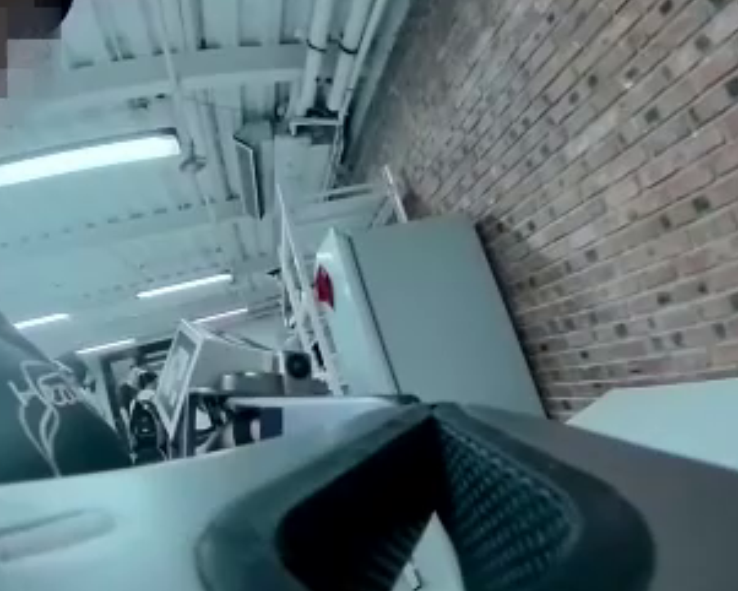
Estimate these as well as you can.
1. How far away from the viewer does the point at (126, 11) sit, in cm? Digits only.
134.4
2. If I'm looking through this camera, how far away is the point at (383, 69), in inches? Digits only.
72.3
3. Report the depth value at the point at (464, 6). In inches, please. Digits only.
42.3
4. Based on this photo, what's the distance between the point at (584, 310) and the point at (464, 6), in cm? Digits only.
117.5
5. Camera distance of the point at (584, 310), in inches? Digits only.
40.6
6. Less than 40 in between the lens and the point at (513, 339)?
no
